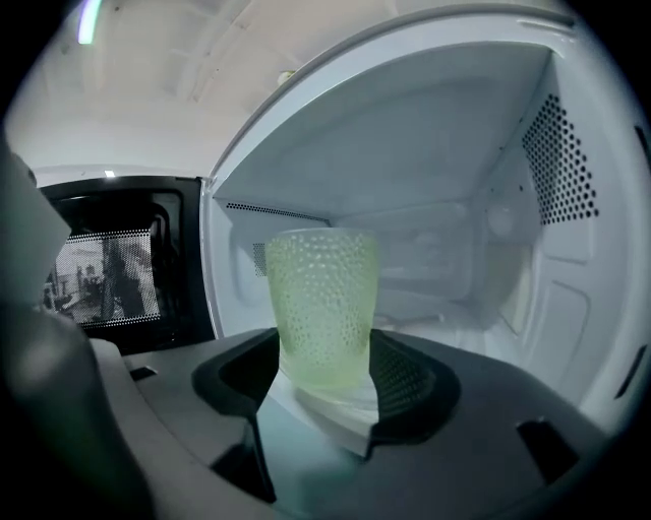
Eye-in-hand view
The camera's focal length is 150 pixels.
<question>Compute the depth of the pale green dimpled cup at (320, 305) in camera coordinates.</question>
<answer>about 7.4 centimetres</answer>
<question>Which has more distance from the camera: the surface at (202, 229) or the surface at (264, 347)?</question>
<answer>the surface at (202, 229)</answer>
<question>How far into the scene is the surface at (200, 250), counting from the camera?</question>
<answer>about 15.2 centimetres</answer>
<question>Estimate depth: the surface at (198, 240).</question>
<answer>about 15.0 centimetres</answer>
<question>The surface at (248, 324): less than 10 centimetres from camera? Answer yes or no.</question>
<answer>no</answer>
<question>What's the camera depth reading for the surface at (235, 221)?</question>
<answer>about 18.1 centimetres</answer>
